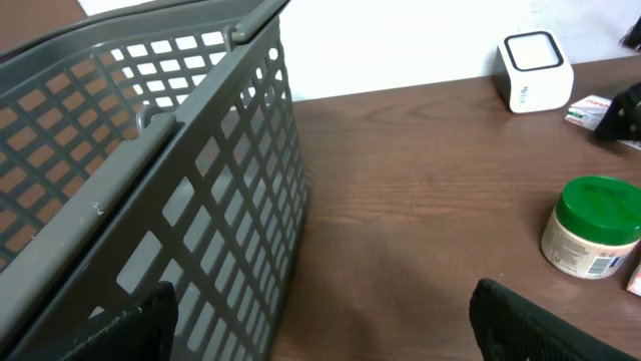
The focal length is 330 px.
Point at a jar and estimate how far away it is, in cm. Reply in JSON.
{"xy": [593, 230], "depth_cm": 28.0}
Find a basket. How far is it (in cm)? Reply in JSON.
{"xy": [181, 215], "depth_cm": 16.4}
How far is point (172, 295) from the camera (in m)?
0.095
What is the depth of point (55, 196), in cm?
34.8
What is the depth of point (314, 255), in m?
0.407
